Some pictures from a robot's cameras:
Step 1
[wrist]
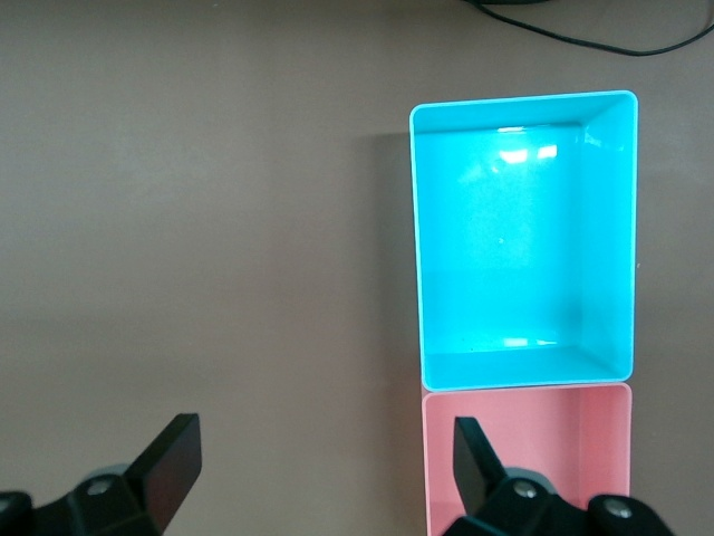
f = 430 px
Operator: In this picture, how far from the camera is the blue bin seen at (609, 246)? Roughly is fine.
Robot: roughly 51 cm
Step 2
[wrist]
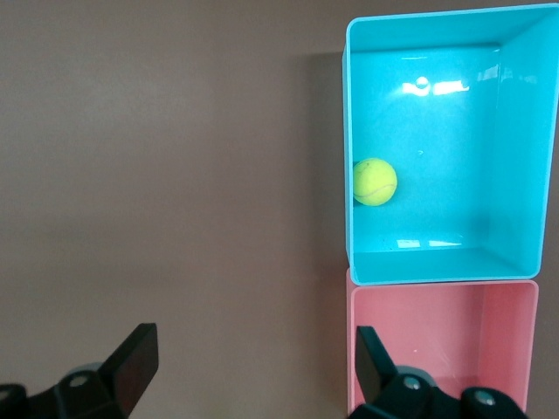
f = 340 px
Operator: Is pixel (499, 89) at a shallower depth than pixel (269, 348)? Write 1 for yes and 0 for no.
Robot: 1
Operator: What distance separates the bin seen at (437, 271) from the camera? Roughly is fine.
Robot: roughly 46 cm
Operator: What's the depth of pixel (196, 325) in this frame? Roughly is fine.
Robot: roughly 57 cm
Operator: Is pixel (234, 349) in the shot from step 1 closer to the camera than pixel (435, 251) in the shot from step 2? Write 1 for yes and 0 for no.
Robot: 0
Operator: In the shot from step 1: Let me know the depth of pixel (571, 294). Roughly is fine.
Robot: roughly 58 cm
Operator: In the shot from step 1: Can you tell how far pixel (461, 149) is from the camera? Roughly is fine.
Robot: roughly 56 cm
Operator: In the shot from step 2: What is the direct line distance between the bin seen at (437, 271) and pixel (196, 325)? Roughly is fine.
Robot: roughly 39 cm
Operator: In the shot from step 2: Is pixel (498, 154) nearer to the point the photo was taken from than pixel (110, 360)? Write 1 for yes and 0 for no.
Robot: 0
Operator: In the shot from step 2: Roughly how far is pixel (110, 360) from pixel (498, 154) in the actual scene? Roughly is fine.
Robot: roughly 55 cm
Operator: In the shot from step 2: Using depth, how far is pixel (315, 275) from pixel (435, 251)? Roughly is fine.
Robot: roughly 19 cm
